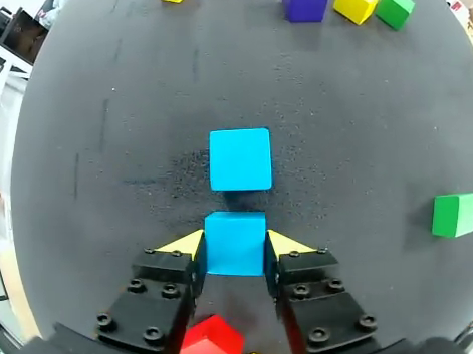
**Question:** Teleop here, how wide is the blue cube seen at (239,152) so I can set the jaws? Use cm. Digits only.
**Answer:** 3

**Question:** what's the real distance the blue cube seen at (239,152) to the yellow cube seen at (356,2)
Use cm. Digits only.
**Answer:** 16

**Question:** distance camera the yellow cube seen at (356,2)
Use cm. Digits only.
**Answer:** 12

